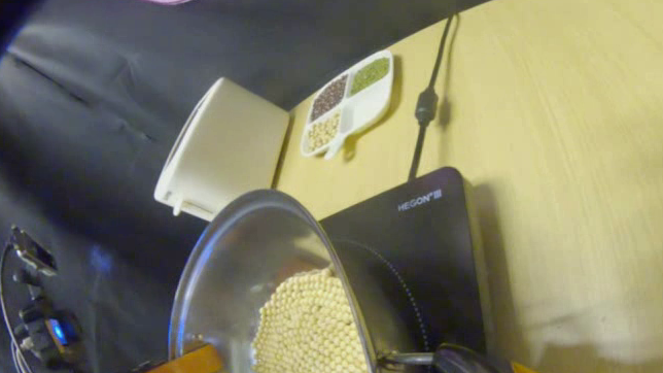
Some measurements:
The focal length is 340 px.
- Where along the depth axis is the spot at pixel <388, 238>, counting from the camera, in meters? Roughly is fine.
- 0.22 m
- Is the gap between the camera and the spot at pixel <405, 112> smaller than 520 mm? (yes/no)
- yes
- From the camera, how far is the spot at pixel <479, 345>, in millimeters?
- 136 mm
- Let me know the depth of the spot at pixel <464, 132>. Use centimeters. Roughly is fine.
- 28 cm
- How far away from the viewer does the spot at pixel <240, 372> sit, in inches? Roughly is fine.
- 10 in
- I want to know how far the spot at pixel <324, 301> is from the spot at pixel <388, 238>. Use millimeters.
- 67 mm
